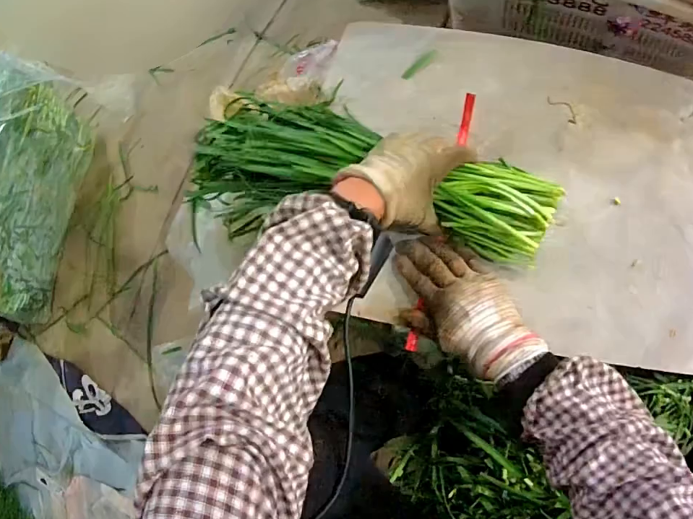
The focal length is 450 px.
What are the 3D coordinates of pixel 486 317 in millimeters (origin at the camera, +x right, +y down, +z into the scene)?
(138, 58, 423)

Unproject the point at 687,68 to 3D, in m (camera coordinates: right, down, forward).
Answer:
(0.615, -0.364, 0.585)

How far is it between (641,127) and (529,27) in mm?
321

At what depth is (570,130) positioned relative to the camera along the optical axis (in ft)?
1.626

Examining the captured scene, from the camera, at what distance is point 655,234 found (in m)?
0.437

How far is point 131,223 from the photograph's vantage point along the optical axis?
3.292 ft

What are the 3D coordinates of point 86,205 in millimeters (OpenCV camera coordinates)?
(-708, -137, 1043)

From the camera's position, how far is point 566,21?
0.611 metres

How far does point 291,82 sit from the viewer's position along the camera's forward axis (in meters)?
0.707

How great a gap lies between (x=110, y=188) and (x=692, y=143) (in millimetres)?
1238

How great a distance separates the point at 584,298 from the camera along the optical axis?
445 mm

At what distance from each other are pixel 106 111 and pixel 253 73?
19.20 inches

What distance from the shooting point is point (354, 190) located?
0.413 metres

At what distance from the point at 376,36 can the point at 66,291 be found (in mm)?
1007

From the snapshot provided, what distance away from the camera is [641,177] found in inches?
18.03

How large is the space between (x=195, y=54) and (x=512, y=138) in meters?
0.919

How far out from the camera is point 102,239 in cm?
101.3
